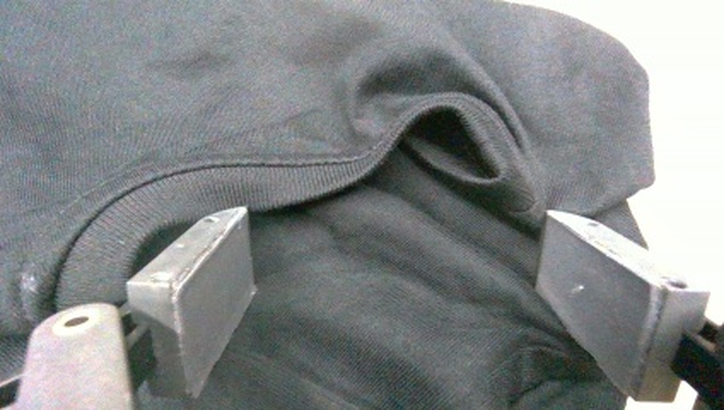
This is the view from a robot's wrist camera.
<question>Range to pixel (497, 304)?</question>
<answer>About 10 cm.</answer>
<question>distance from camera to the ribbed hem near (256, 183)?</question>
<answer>Its depth is about 11 cm.</answer>
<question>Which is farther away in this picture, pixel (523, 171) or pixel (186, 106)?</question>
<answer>Pixel (186, 106), I'd say.</answer>
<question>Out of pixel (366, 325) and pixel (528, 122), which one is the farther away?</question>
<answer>That's pixel (528, 122).</answer>
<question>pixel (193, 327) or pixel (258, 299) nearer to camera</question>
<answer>Closer: pixel (193, 327)</answer>
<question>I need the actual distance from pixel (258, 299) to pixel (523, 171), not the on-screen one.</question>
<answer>Close to 8 cm.</answer>
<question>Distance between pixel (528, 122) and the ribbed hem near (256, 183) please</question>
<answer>Just about 9 cm.</answer>
